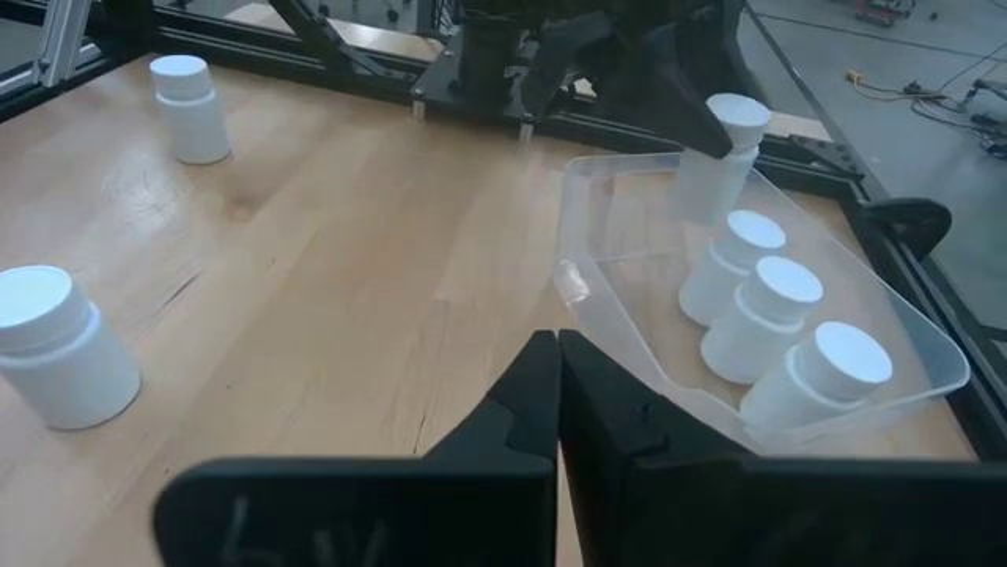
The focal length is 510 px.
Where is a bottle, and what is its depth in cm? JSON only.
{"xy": [183, 84], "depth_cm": 35.1}
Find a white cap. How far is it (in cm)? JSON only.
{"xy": [841, 359], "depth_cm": 23.5}
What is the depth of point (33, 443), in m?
0.23
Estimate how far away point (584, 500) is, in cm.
8.0
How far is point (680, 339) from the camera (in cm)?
32.8
